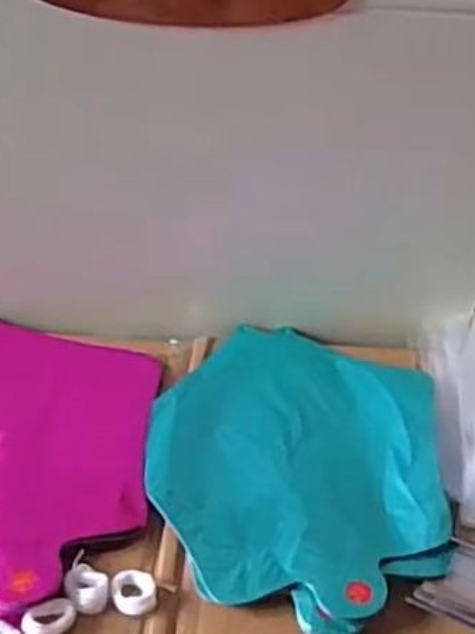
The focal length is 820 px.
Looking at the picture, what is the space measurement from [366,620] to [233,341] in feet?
0.913

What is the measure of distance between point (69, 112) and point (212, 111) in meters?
0.122

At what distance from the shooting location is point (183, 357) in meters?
0.676

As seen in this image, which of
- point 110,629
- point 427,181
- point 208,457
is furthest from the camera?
point 427,181

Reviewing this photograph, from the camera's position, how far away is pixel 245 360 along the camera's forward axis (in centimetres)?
67.1

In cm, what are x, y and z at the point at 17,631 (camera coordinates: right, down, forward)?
(-12.7, 18.4, 49.0)

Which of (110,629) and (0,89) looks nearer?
(110,629)

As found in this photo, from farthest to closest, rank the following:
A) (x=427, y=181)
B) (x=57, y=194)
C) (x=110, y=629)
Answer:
(x=427, y=181) → (x=57, y=194) → (x=110, y=629)

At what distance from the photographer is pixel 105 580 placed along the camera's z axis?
512 millimetres

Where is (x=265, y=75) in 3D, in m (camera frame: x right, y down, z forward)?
(0.025, -0.208, 0.724)

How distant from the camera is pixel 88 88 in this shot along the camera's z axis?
659mm

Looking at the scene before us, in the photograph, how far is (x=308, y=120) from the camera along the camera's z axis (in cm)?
72.7

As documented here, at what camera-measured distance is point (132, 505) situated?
0.561 m

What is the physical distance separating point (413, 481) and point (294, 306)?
216mm

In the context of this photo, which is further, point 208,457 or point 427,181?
point 427,181

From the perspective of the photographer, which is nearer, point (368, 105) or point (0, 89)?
point (0, 89)

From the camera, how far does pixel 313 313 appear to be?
716 millimetres

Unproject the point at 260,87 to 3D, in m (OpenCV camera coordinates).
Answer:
(0.022, -0.198, 0.723)

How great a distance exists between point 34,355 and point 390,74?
38.7cm

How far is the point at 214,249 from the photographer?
2.313 ft

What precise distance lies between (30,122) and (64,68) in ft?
0.160

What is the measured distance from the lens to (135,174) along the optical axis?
26.88 inches

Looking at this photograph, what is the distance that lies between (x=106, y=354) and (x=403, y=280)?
0.262 metres
